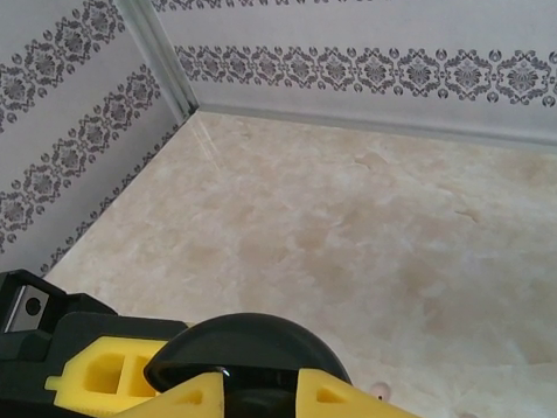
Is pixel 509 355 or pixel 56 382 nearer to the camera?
pixel 56 382

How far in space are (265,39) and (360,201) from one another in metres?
0.29

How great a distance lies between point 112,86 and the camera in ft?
2.52

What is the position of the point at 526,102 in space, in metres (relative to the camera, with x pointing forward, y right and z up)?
(0.555, 0.291, 0.125)

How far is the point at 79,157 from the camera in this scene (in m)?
0.74

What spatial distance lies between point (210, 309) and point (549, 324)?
34.1cm

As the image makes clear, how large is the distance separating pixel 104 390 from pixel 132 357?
1.1cm

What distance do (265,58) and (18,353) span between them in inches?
26.00

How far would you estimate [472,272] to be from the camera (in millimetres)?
468

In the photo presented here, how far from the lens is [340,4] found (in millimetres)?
587

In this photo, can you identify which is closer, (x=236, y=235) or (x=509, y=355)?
(x=509, y=355)

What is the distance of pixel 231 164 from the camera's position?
70.5cm

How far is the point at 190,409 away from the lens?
0.243ft

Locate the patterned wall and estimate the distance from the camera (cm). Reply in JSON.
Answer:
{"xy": [410, 11], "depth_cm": 54.8}

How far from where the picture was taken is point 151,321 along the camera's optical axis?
0.408 ft

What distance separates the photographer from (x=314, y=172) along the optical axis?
0.64 m

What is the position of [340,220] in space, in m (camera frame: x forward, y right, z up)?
(0.566, 0.075, -0.014)

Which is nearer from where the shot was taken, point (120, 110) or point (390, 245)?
point (390, 245)
